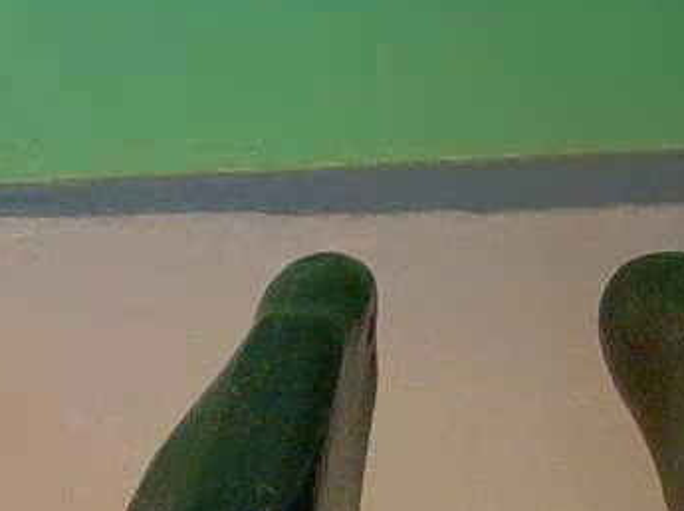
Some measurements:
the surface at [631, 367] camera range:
9.1 centimeters
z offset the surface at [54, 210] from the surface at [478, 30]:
11.5 centimeters
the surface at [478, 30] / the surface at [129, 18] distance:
10.5 centimeters
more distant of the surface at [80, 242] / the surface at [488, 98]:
the surface at [80, 242]
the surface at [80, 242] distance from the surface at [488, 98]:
19.1 centimeters
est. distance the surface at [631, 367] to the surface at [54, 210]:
28.4 centimeters
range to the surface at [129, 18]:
24.7 centimeters
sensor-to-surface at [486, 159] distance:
25.3 centimeters
